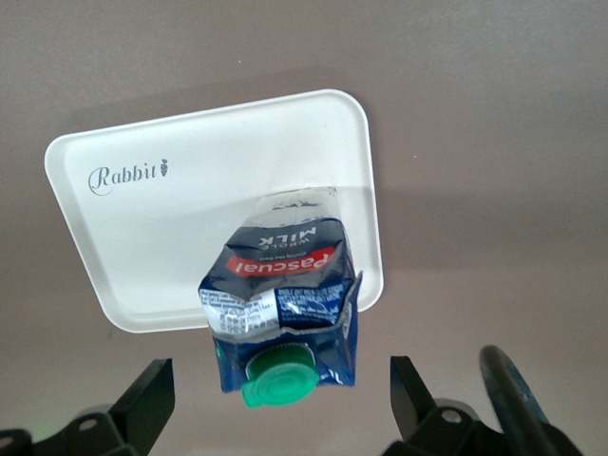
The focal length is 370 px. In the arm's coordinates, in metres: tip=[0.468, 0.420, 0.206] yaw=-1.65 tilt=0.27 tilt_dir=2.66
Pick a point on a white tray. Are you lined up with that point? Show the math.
White tray: pixel (150, 233)
Going straight down, the gripper lands at: (282, 360)
Error right in the image ≈ -0.159 m
Error up in the image ≈ -0.013 m, after correcting for the viewing angle (in raw pixels, the point is above the landing spot)
Image right, in the arm's axes = (cos(yaw), sin(yaw)) = (cos(-1.65), sin(-1.65)) = (-0.079, -0.997)
Image up, in the arm's axes = (-sin(yaw), cos(yaw)) = (0.997, -0.079)
Move = error right × image right + error up × image up = -0.159 × (-0.079, -0.997) + (-0.013) × (0.997, -0.079) = (0.000, 0.160) m
New position = tip + move = (0.468, 0.420) + (0.000, 0.160) = (0.468, 0.580) m
Distance to move = √(0.000² + 0.160²) = 0.160 m
Lined up (within 0.02 m)? 0.160 ≥ 0.02, so no
